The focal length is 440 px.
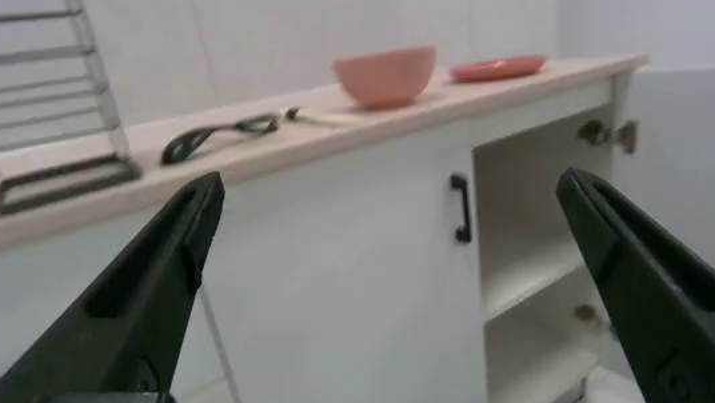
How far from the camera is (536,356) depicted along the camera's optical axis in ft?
3.254

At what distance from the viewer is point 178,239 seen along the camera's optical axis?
9.9cm

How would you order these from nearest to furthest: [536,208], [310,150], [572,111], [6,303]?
[6,303]
[310,150]
[572,111]
[536,208]

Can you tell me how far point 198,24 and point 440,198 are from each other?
68.6 cm

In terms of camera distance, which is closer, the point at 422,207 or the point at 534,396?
the point at 422,207

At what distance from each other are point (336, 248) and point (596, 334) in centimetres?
71.9

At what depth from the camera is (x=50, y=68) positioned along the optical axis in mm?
819

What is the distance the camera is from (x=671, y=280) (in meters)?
0.084

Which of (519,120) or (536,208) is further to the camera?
(536,208)

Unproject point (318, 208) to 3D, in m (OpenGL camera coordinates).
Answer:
(-0.046, -0.009, -0.510)

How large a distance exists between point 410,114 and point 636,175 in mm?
511

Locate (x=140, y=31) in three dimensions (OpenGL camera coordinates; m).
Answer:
(-0.442, 0.346, -0.898)

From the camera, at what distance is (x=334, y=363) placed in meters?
0.565

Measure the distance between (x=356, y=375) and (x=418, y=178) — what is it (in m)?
0.282

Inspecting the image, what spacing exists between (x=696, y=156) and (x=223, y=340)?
78.8 cm

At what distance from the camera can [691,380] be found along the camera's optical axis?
0.076 metres

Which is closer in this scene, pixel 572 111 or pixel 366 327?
pixel 366 327

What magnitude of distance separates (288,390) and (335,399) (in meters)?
0.077

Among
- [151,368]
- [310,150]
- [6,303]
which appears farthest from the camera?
[310,150]

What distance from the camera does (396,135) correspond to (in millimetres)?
545

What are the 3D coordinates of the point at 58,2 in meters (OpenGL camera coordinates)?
(-0.552, 0.368, -0.815)

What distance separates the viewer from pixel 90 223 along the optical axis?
1.255 ft

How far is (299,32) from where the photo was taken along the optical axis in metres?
1.085
